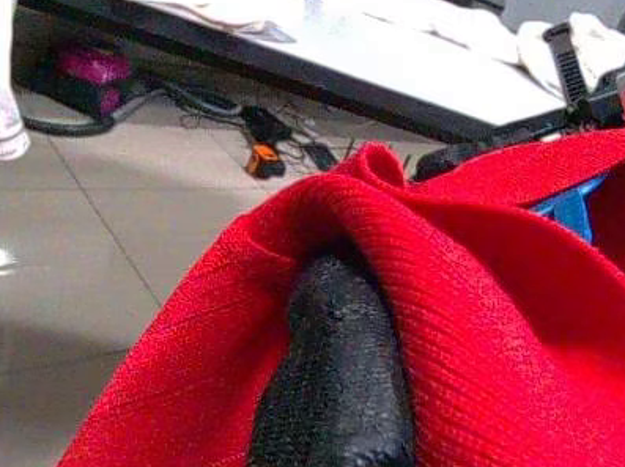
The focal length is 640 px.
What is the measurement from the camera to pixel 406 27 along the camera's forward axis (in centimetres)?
77.9

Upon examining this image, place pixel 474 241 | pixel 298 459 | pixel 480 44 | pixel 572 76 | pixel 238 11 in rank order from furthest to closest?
1. pixel 480 44
2. pixel 238 11
3. pixel 572 76
4. pixel 474 241
5. pixel 298 459

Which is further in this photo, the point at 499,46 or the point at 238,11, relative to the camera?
the point at 499,46

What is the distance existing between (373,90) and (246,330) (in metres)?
0.392

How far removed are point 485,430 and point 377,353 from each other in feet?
0.041

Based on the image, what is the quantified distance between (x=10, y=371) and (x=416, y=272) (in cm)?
106.1

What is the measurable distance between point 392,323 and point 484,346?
0.010 metres

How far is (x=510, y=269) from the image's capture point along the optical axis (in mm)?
79

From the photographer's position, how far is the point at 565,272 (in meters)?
0.074

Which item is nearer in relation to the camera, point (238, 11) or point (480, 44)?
point (238, 11)

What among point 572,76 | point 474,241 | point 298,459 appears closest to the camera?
point 298,459

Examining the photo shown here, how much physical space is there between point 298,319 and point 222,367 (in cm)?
3.0

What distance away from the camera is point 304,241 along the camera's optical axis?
0.090 m

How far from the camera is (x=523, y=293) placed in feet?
0.257

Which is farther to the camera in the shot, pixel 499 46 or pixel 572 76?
pixel 499 46

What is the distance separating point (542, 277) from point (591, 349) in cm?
1.0

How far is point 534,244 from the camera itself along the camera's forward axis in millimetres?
76

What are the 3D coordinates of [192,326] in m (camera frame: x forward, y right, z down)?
(0.095, -0.018, 0.014)

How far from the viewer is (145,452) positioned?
3.67 inches

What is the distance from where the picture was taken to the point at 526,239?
7.6 centimetres

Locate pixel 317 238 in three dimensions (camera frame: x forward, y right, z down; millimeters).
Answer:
(88, 1, 1)

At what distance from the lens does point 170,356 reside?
0.312ft

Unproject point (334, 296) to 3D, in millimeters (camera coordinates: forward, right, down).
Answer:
(69, 2, 7)
